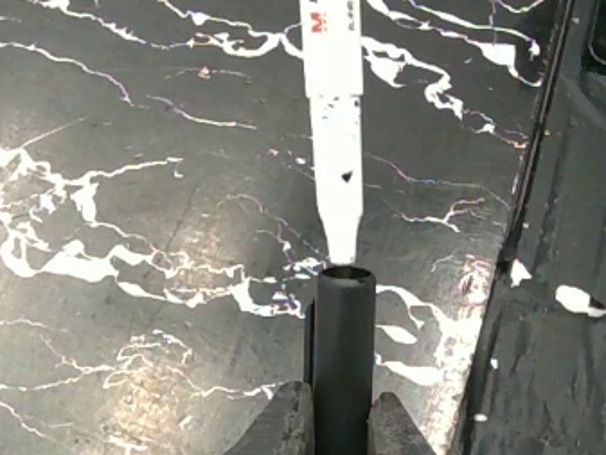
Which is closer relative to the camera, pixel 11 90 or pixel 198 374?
pixel 198 374

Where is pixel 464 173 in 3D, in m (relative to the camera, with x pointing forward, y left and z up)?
(0.382, -0.080, 0.026)

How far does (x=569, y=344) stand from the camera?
0.35 metres

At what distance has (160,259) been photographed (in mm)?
355

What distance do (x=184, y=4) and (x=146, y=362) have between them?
7.30 inches

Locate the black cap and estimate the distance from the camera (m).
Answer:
(342,382), 0.137 m

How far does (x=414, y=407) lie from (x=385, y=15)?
205mm

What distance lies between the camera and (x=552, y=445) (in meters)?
0.33

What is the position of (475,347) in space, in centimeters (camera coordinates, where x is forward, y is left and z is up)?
(34.9, -7.9, -5.5)

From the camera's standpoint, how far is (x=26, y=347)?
0.34 m

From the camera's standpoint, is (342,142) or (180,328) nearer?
(342,142)

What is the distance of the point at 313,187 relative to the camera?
1.225 feet

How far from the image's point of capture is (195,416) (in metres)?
0.33

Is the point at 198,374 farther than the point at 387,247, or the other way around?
the point at 387,247

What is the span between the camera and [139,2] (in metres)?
0.41

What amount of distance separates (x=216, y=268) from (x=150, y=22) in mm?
135

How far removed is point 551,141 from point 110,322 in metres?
0.23

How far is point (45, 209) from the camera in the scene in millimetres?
361
